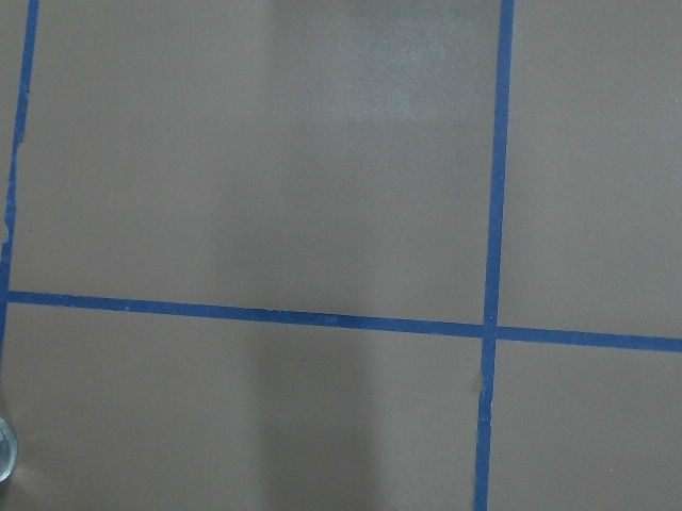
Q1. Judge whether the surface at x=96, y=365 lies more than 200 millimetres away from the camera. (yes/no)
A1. Yes

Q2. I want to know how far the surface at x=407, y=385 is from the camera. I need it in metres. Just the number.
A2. 0.378

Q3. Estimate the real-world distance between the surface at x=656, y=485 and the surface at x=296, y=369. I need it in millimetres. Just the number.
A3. 278

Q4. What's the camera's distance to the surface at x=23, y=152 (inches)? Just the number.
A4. 16.5

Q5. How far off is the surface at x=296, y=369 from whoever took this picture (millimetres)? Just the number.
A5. 388

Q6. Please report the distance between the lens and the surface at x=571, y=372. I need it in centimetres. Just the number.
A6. 36.7

